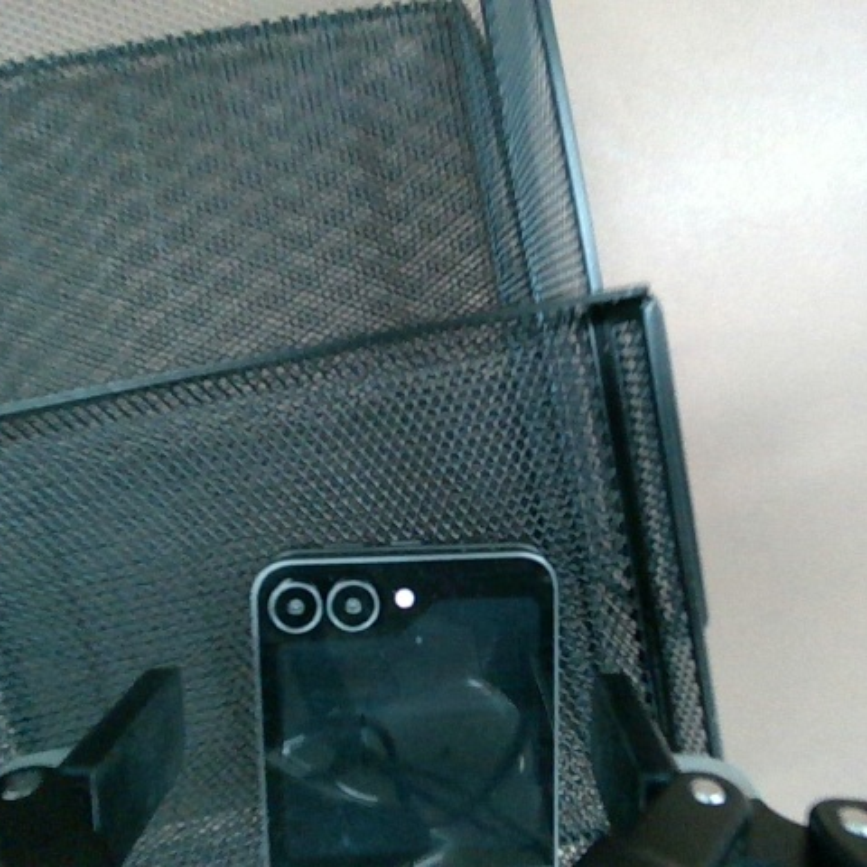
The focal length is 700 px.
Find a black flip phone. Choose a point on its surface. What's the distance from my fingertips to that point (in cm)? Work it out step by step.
Where the fingertips would meet: pixel (393, 690), depth ≈ 16.4 cm
Black flip phone: pixel (405, 714), depth ≈ 16.8 cm
Ahead = object depth − fingertip depth = 16.8 − 16.4 = 0.4 cm
Right of the fingertips ≈ 0.3 cm
Down from the fingertips ≈ 0.7 cm
Straight-line distance = √(ahead² + right² + down²) = √(0.4² + 0.3² + 0.7²) = 0.9 cm
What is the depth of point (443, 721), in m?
0.168
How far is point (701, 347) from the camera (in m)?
0.309
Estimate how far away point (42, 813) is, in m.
0.101
